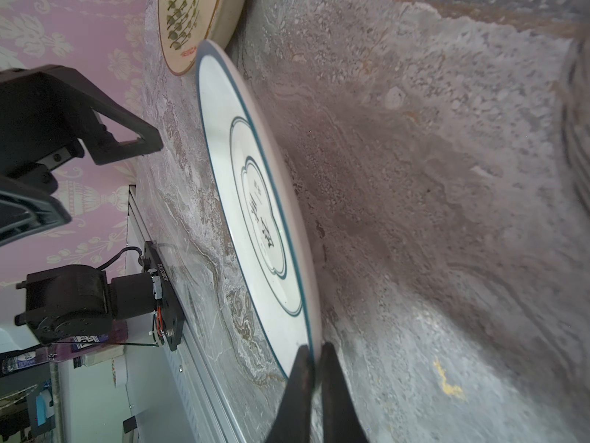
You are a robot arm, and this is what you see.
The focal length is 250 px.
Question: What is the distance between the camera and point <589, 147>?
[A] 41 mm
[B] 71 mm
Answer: [B]

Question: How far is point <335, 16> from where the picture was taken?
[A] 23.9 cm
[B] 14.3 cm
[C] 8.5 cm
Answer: [B]

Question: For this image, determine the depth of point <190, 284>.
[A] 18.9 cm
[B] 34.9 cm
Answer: [B]

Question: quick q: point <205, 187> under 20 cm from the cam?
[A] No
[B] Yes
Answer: [A]

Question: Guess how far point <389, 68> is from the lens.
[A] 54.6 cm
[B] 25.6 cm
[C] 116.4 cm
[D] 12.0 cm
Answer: [D]

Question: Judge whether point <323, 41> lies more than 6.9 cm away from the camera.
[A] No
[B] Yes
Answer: [B]

